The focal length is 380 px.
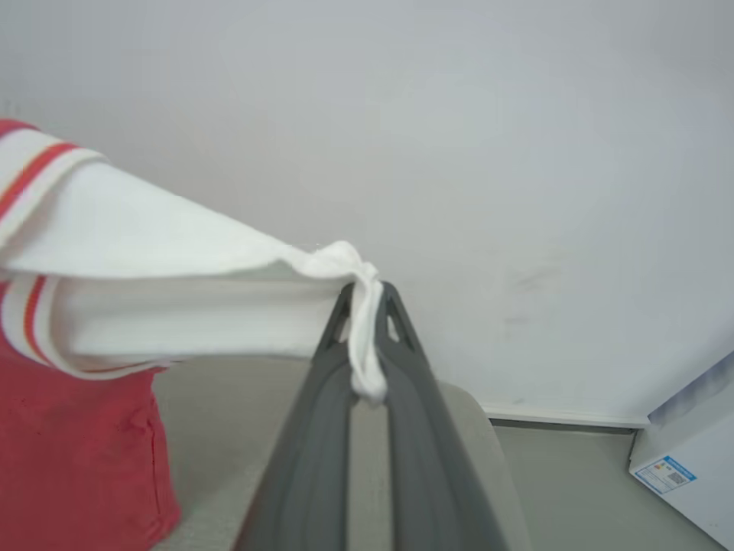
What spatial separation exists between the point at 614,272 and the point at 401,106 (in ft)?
1.592

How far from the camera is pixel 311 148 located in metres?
0.464

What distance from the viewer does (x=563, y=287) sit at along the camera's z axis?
26.02 inches

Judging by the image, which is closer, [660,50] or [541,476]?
[660,50]

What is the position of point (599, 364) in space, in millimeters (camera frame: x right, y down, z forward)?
(514, 197, 823)

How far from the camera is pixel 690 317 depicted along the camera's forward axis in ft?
2.325

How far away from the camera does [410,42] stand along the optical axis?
0.400 m

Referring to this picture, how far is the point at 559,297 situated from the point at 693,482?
46.6 centimetres

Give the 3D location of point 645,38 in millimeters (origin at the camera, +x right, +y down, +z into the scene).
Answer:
(322, -273, 414)

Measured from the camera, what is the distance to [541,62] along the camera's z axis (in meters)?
0.424

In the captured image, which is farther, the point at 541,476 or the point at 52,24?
the point at 541,476

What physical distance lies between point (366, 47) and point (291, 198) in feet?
0.672

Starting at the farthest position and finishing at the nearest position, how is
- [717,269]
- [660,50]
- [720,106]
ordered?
1. [717,269]
2. [720,106]
3. [660,50]

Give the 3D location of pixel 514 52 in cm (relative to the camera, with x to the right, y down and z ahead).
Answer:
(16.7, -25.3, 41.5)

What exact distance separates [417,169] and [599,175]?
0.265 metres

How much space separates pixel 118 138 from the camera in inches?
17.06

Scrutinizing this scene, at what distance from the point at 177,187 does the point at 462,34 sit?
0.389 m

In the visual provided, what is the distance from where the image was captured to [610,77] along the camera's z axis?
0.441 meters

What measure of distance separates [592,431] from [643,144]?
2.222ft

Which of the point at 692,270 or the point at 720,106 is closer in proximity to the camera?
the point at 720,106

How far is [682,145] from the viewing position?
19.88 inches

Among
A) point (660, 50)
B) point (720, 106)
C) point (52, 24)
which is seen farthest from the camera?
point (720, 106)

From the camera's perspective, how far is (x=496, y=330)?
0.717m
